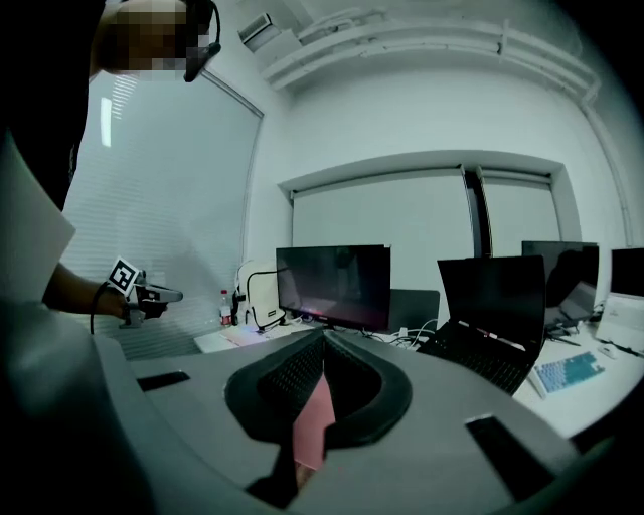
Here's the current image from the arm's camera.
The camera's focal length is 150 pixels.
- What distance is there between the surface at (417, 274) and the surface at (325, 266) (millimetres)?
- 575 mm
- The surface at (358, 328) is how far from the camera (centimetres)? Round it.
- 77 cm
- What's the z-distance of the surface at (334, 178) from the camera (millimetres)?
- 1067 mm
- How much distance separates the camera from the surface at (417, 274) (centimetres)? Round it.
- 84 cm
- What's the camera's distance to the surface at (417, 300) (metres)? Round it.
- 0.64 m
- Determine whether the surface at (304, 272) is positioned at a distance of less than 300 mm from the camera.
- nope
